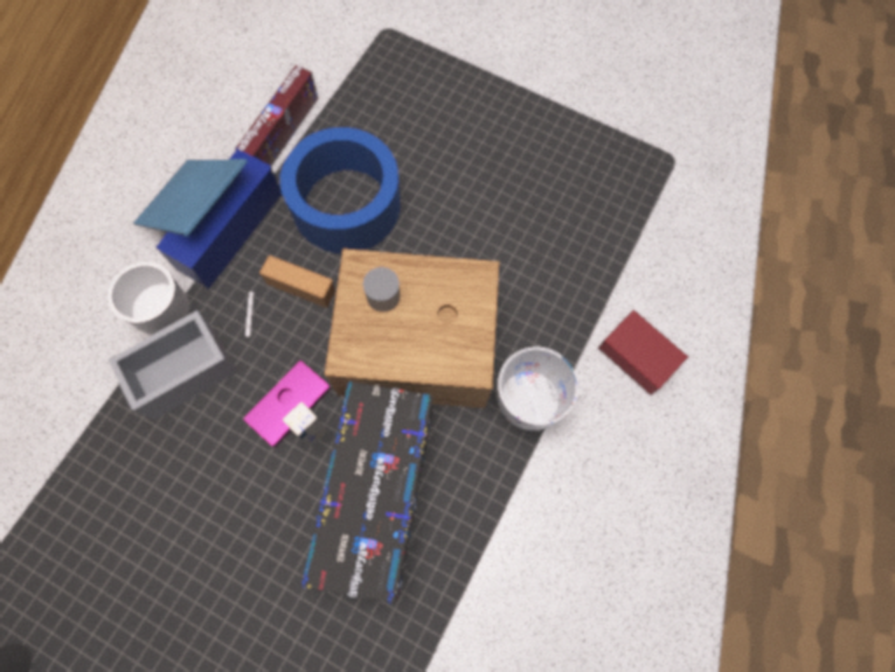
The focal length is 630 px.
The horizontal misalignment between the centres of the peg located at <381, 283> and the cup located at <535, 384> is 137 millimetres.
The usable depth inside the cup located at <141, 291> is 37 millimetres.
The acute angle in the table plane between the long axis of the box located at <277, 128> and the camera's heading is 23°.
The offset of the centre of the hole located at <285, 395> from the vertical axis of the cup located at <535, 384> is 202 millimetres.
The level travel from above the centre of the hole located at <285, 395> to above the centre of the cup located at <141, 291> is 142 millimetres.
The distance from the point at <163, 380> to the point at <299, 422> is 145 millimetres.
